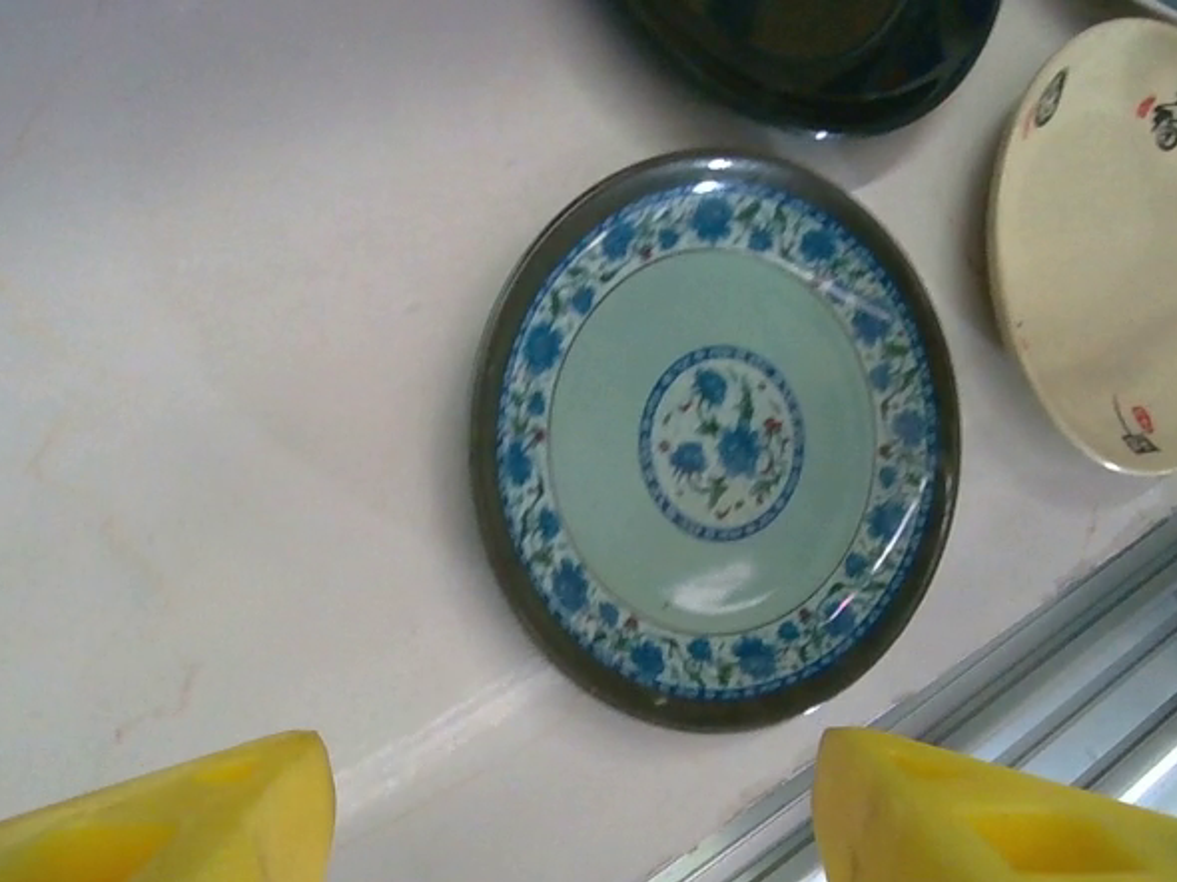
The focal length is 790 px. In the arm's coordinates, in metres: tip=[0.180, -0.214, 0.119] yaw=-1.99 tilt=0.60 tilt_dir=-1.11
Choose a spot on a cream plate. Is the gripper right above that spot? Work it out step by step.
Cream plate: pixel (1092, 208)
Where the gripper would land: (400, 626)
Gap right in the image: about 0.240 m
Gap up in the image: about 0.127 m
Image right, in the arm's axes = (cos(yaw), sin(yaw)) = (cos(-1.99), sin(-1.99)) = (-0.407, -0.913)
Image up, in the arm's axes = (-sin(yaw), cos(yaw)) = (0.913, -0.407)
Move = gap right * image right + gap up * image up = 0.240 * (-0.407, -0.913) + 0.127 * (0.913, -0.407) = (0.018, -0.271) m
New position = tip + move = (0.180, -0.214) + (0.018, -0.271) = (0.198, -0.485) m
Distance to move = sqrt(0.018^2 + (-0.271)^2) = 0.272 m
Lined up (within 0.02 m)? 0.272 >= 0.02, so no
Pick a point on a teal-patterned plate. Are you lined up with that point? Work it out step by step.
Teal-patterned plate: pixel (715, 438)
Where the gripper would land: (400, 626)
Gap right in the image: about 0.086 m
Gap up in the image: about 0.046 m
Image right, in the arm's axes = (cos(yaw), sin(yaw)) = (cos(-1.99), sin(-1.99)) = (-0.407, -0.913)
Image up, in the arm's axes = (-sin(yaw), cos(yaw)) = (0.913, -0.407)
Move = gap right * image right + gap up * image up = 0.086 * (-0.407, -0.913) + 0.046 * (0.913, -0.407) = (0.007, -0.097) m
New position = tip + move = (0.180, -0.214) + (0.007, -0.097) = (0.187, -0.311) m
Distance to move = sqrt(0.007^2 + (-0.097)^2) = 0.097 m
Lined up (within 0.02 m)? 0.097 >= 0.02, so no
